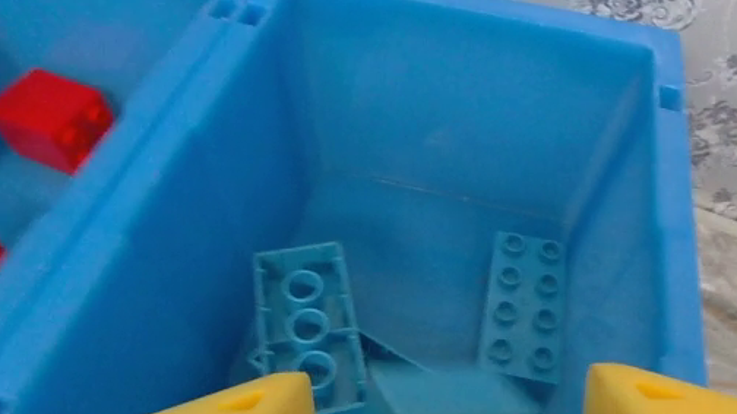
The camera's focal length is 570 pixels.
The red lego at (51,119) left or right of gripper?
left
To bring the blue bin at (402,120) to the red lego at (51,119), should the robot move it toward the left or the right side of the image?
left
